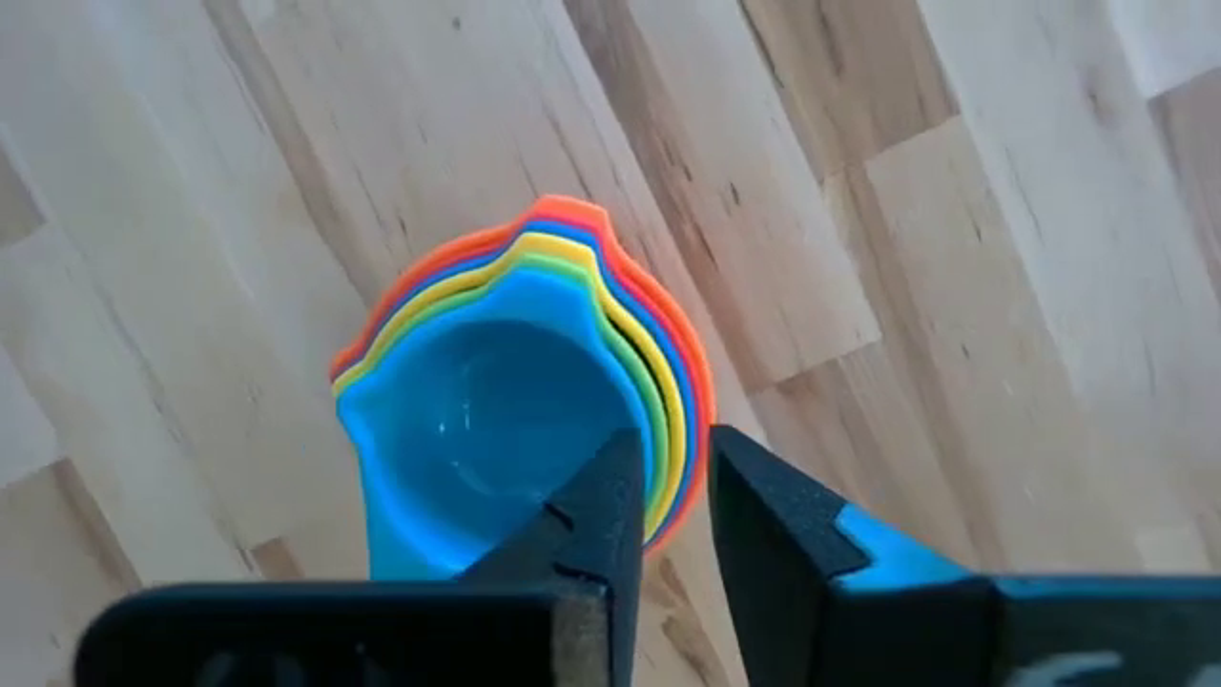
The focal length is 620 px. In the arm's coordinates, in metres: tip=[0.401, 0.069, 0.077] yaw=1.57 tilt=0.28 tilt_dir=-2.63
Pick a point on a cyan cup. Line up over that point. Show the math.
Cyan cup: pixel (477, 439)
Spot straight below the gripper: (686, 423)
Gap right in the image ≈ -0.048 m
Gap up in the image ≈ -0.007 m
Image right, in the arm's axes = (cos(yaw), sin(yaw)) = (cos(1.57), sin(1.57)) = (0.001, 1.000)
Image up, in the arm's axes = (-sin(yaw), cos(yaw)) = (-1.000, 0.001)
Move = gap right × image right + gap up × image up = -0.048 × (0.001, 1.000) + (-0.007) × (-1.000, 0.001) = (0.007, -0.048) m
Target = tip + move = (0.401, 0.069) + (0.007, -0.048) = (0.408, 0.021) m
Length of the move = √(0.007² + (-0.048)²) = 0.049 m
Lined up already (within 0.02 m)? 0.049 ≥ 0.02, so no
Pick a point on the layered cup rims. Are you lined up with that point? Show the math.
Layered cup rims: pixel (666, 430)
Spot straight below the gripper: (686, 423)
Gap right in the image ≈ -0.004 m
Gap up in the image ≈ -0.002 m
Image right, in the arm's axes = (cos(yaw), sin(yaw)) = (cos(1.57), sin(1.57)) = (0.001, 1.000)
Image up, in the arm's axes = (-sin(yaw), cos(yaw)) = (-1.000, 0.001)
Move = gap right × image right + gap up × image up = -0.004 × (0.001, 1.000) + (-0.002) × (-1.000, 0.001) = (0.002, -0.004) m
Target = tip + move = (0.401, 0.069) + (0.002, -0.004) = (0.403, 0.065) m
Length of the move = √(0.002² + (-0.004)²) = 0.004 m
Lined up (within 0.02 m)? 0.004 < 0.02, so yes
